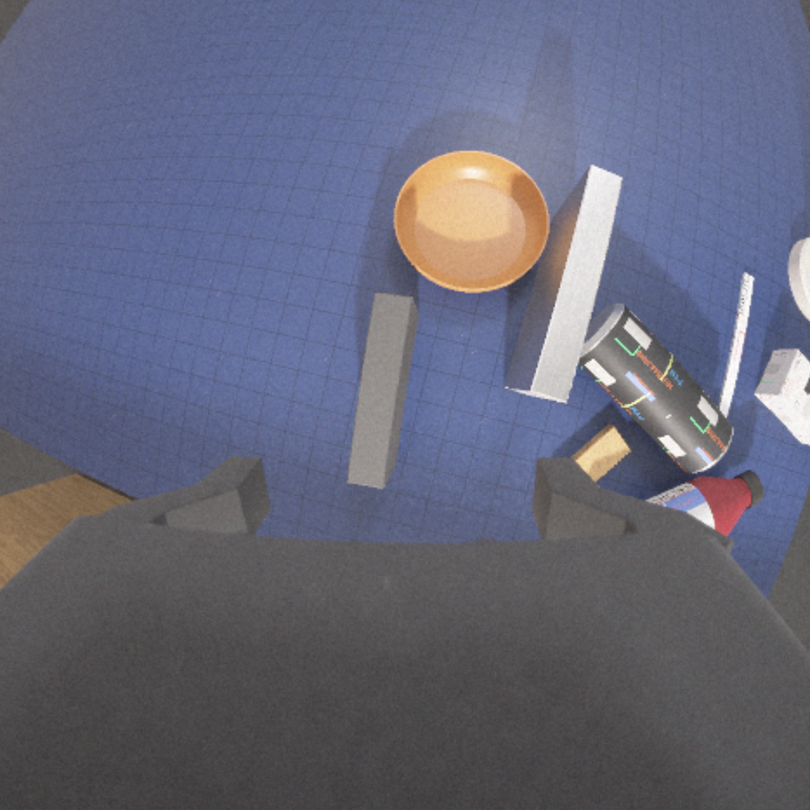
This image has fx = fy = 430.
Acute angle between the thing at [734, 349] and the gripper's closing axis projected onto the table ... 74°
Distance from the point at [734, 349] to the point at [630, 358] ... 13.7 cm
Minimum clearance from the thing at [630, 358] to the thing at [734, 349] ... 1.4 cm
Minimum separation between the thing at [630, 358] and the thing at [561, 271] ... 1.6 cm
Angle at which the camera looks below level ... 84°
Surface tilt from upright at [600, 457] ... 90°
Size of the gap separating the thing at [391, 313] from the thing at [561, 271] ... 6.9 cm
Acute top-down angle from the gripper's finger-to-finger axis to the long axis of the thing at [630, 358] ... 41°
